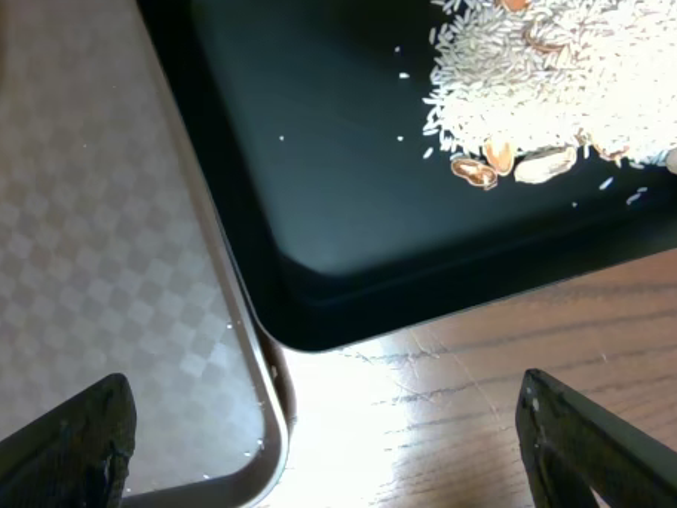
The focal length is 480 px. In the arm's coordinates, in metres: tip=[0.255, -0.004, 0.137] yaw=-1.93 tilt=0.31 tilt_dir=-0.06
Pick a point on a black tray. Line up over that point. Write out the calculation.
Black tray: at (377, 247)
Going straight down, the gripper lands at: (344, 268)
Gap right in the image ≈ 0.016 m
Gap up in the image ≈ 0.011 m
Image right, in the arm's axes = (cos(yaw), sin(yaw)) = (cos(-1.93), sin(-1.93)) = (-0.352, -0.936)
Image up, in the arm's axes = (-sin(yaw), cos(yaw)) = (0.936, -0.352)
Move = gap right * image right + gap up * image up = 0.016 * (-0.352, -0.936) + 0.011 * (0.936, -0.352) = (0.005, -0.019) m
New position = tip + move = (0.255, -0.004) + (0.005, -0.019) = (0.260, -0.023) m
Length of the move = sqrt(0.005^2 + (-0.019)^2) = 0.01965 m
Lined up before the move (within 0.02 m)? 0.01965 < 0.02, so yes
